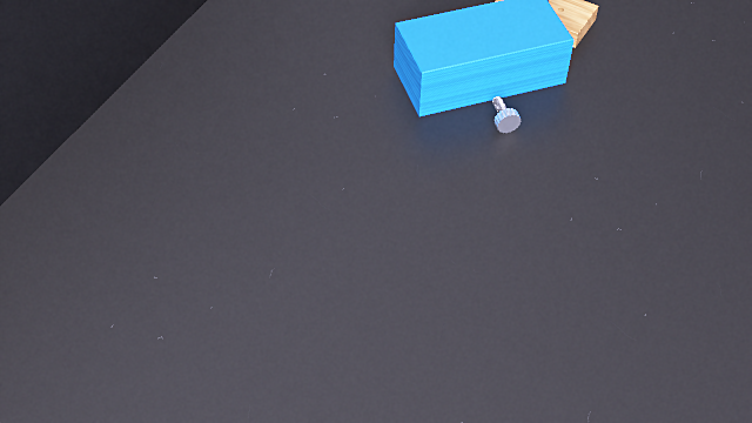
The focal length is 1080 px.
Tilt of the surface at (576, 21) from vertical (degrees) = 89
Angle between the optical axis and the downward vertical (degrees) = 40
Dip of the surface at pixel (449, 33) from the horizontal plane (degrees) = 0
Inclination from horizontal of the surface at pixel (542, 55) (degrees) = 90
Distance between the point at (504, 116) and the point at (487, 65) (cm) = 4
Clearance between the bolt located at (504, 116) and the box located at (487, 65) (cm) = 1
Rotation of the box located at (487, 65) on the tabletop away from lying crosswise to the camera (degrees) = 19
